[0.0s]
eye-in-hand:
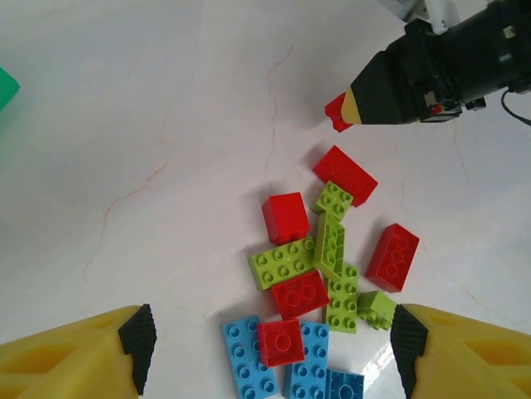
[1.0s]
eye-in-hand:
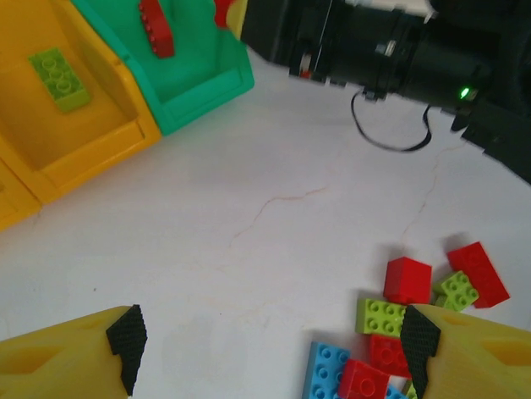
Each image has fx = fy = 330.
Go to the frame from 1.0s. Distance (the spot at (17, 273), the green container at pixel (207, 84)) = 245 mm
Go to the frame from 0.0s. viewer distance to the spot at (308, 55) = 426 mm
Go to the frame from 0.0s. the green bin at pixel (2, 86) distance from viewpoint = 277 mm
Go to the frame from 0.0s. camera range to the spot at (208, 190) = 331 mm
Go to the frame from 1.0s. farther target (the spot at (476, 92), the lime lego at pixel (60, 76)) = the lime lego at pixel (60, 76)
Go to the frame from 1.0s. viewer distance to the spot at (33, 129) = 329 mm
